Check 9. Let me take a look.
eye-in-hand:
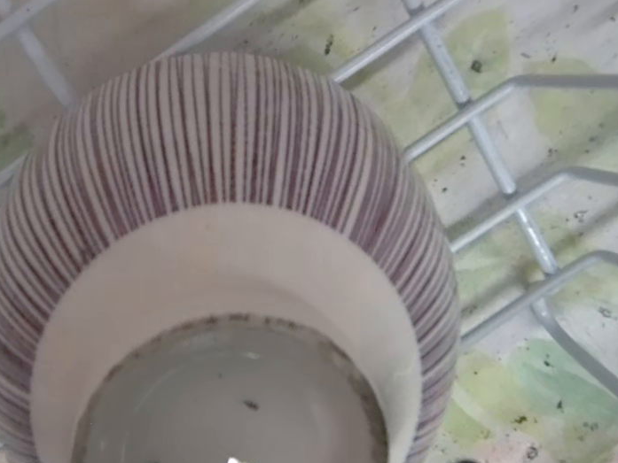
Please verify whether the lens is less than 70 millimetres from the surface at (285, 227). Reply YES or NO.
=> NO
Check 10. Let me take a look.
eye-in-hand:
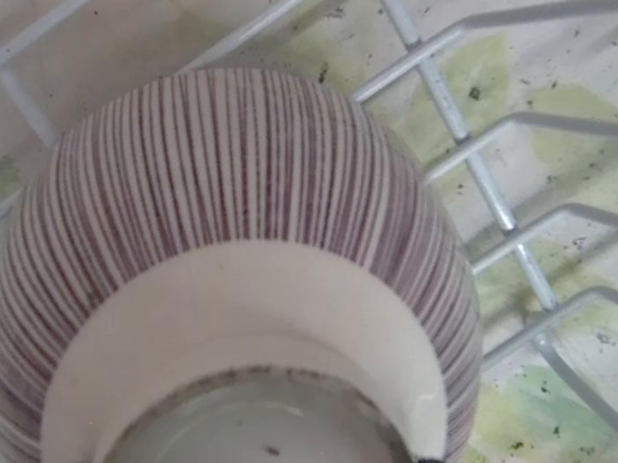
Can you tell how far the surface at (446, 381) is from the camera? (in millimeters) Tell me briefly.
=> That's 125 millimetres.
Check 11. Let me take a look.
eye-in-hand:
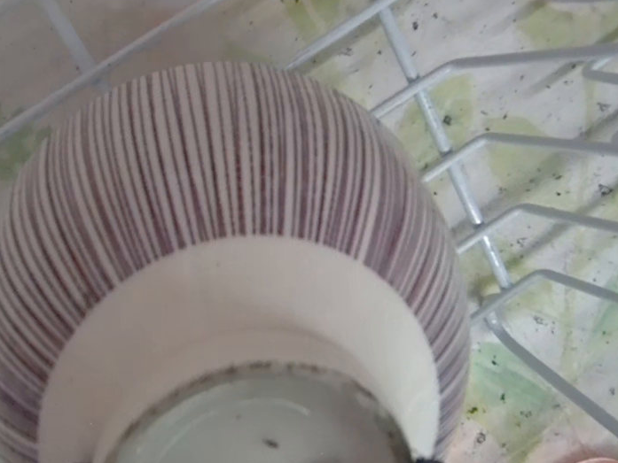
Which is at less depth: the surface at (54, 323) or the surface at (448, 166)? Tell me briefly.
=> The surface at (54, 323) is closer.
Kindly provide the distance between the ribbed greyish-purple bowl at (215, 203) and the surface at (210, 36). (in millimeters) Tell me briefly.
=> I'd say 98 millimetres.
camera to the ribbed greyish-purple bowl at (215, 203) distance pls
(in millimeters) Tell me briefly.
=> It's about 101 millimetres away.
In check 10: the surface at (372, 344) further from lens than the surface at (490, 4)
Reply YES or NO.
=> NO
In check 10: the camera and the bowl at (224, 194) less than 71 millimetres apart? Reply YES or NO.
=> NO
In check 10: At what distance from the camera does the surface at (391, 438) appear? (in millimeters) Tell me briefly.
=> Roughly 96 millimetres.
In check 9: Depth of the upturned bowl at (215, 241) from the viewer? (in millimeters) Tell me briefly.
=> Somewhere near 103 millimetres.
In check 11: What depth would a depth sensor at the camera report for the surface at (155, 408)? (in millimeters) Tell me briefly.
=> That's 86 millimetres.
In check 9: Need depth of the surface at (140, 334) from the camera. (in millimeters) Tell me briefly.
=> Depth: 96 millimetres.
